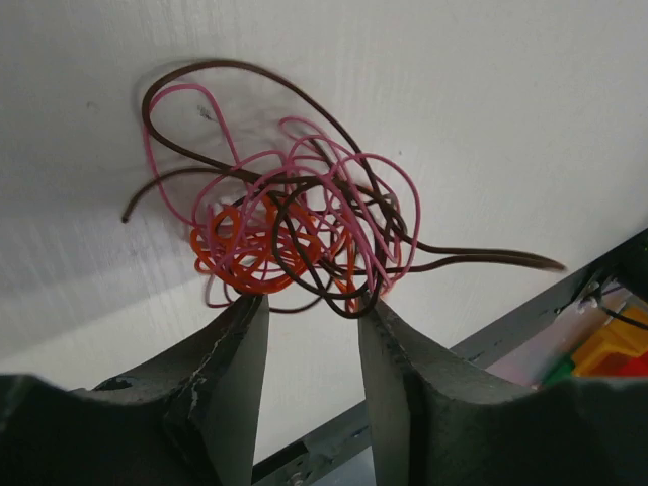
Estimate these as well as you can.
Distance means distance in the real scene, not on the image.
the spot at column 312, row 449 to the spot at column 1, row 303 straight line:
29.1 centimeters
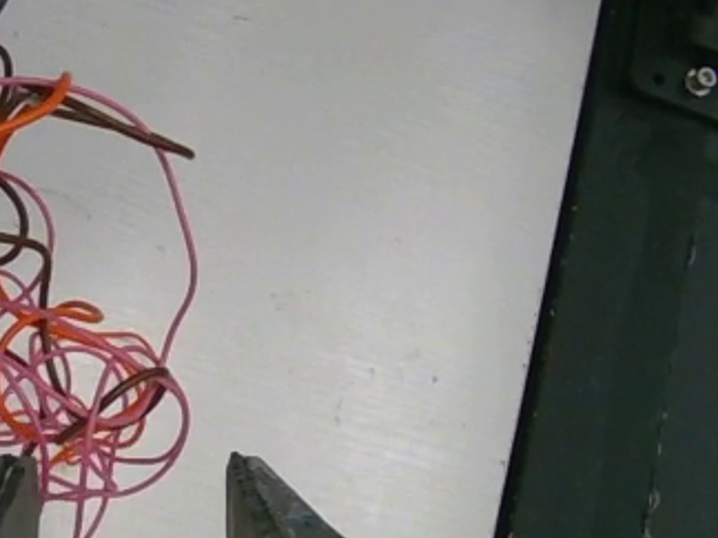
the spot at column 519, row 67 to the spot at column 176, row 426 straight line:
24.0 centimeters
